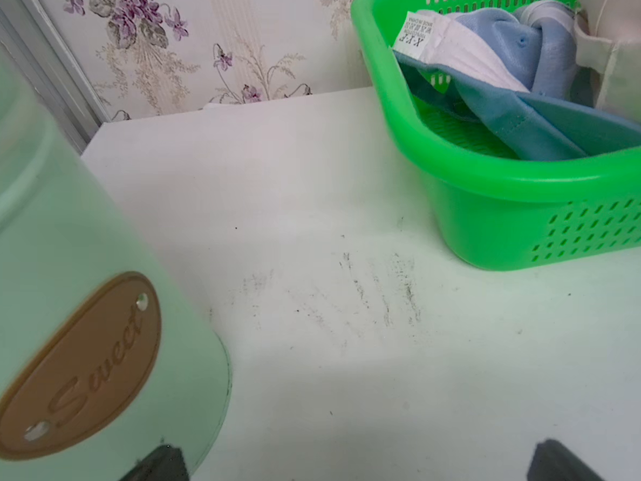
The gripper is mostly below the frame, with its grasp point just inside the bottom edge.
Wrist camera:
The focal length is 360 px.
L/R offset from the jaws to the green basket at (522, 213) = 7.3 cm to the right
